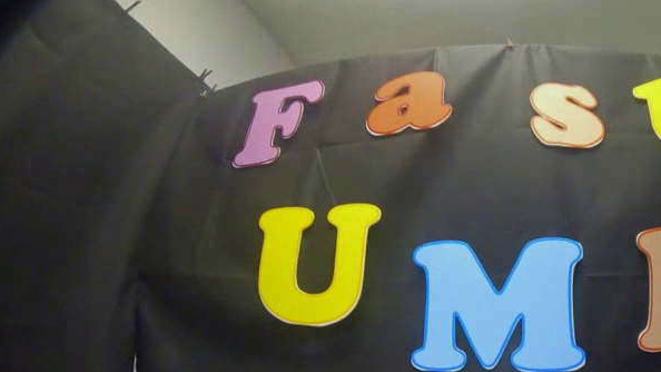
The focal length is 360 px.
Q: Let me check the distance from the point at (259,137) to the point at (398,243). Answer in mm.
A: 574
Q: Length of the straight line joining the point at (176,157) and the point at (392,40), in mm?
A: 1683
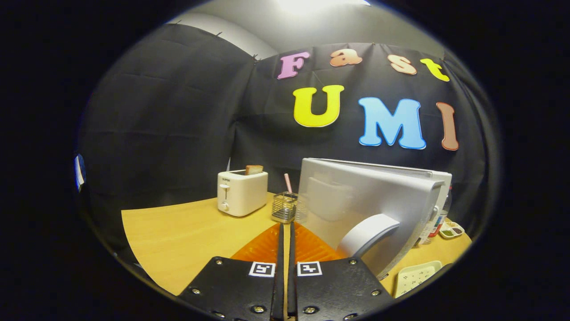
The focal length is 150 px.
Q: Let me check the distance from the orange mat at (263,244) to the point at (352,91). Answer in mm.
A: 849
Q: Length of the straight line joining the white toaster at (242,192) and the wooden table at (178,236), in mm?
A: 282
